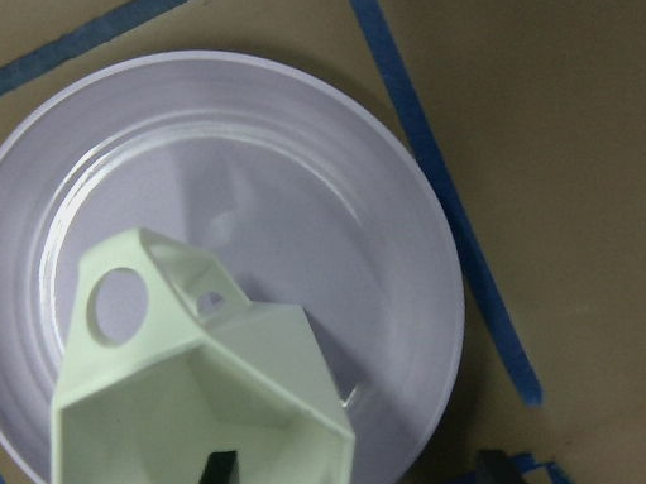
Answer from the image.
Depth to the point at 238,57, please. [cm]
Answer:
22.1 cm
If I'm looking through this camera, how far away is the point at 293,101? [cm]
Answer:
22.7 cm
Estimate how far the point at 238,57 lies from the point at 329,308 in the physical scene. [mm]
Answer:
106 mm
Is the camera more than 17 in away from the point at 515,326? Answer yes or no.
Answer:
no
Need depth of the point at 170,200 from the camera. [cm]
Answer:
24.3 cm
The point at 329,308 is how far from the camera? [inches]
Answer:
9.7 in
